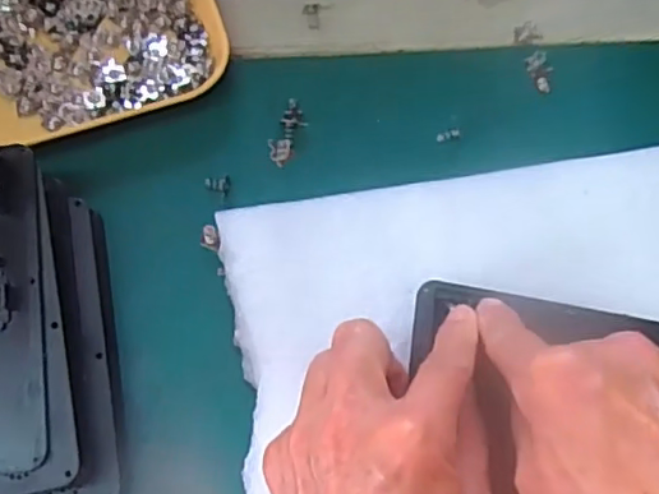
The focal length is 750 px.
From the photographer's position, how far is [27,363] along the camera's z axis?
0.283 metres

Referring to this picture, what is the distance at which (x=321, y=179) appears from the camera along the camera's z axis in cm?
36.7

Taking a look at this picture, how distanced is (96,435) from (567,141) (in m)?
0.263

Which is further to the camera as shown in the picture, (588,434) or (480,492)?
(480,492)

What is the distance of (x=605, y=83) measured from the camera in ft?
1.298

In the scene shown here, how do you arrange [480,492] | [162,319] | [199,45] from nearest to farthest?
1. [480,492]
2. [162,319]
3. [199,45]

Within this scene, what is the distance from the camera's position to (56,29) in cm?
37.4

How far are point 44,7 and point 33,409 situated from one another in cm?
21.2

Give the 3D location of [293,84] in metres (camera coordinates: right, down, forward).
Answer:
(-0.019, -0.081, 0.379)

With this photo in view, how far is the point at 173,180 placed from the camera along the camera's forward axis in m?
0.351

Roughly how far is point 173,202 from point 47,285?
0.076m

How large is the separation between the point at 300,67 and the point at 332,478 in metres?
0.210

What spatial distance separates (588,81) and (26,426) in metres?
0.312

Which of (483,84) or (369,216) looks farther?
(483,84)

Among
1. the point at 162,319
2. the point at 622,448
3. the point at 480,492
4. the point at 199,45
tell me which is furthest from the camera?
the point at 199,45

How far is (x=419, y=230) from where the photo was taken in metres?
0.350

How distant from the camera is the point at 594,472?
0.760ft

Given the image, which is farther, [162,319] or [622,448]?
[162,319]

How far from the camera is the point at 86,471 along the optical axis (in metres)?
0.294

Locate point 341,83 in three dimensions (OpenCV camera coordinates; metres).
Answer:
(0.005, -0.082, 0.383)

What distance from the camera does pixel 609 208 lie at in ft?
1.171

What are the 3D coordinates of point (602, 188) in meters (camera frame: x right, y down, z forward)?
(0.124, -0.027, 0.359)

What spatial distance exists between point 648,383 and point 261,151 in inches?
7.94
